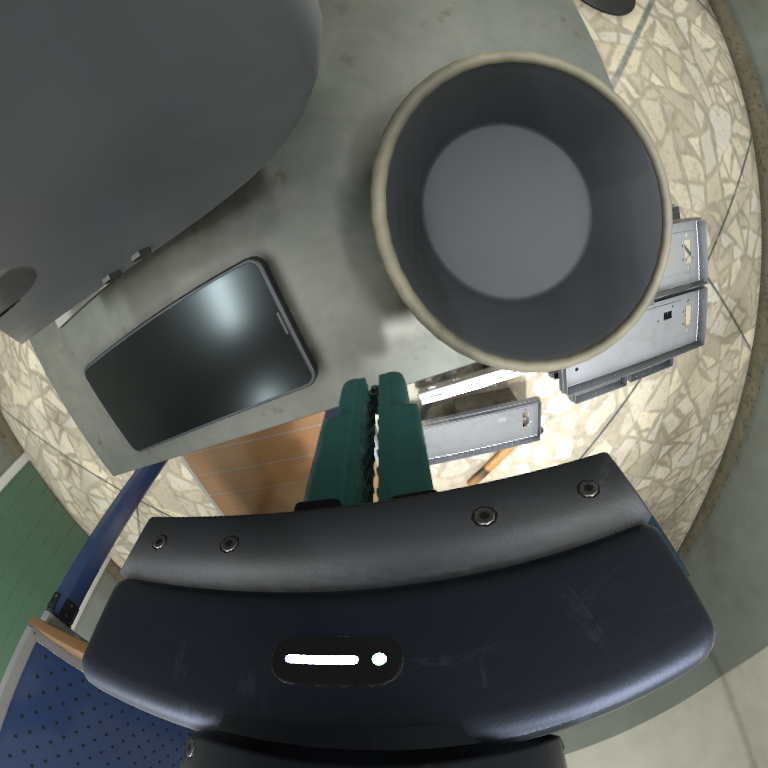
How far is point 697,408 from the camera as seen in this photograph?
41.93 inches

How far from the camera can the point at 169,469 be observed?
1.16 metres

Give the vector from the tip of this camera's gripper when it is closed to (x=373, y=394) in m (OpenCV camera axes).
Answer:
(-0.001, 0.000, -0.006)

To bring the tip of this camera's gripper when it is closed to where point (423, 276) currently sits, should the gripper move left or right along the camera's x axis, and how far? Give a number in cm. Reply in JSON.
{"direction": "right", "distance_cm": 1.9}

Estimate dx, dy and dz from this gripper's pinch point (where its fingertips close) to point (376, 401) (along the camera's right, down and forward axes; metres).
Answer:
(0.000, 0.003, -0.005)

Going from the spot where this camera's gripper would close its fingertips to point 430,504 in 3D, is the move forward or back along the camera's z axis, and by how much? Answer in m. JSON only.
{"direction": "back", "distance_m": 0.091}

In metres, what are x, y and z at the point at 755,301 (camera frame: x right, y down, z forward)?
(1.608, -0.357, 0.828)

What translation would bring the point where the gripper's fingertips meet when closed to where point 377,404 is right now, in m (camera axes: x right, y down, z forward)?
(0.000, 0.004, -0.004)

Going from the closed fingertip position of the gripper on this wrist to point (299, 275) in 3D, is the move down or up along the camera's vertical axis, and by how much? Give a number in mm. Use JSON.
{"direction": "up", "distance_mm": 59}

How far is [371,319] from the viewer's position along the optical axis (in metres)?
0.17

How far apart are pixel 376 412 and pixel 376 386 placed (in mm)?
12

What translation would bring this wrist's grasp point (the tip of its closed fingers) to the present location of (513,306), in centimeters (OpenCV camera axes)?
(6.9, -4.4, 1.2)

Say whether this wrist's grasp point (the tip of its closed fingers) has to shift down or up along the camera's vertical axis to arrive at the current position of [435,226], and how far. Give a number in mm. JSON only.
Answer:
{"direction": "up", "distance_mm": 80}

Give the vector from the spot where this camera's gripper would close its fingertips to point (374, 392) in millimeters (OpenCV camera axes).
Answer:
(-1, -1, -6)

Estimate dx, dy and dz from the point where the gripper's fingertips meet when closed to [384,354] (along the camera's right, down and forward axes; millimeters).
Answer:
(3, -21, 32)

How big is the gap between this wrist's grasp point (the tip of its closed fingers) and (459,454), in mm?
855

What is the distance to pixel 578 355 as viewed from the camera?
136 millimetres

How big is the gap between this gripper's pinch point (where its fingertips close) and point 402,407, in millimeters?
36
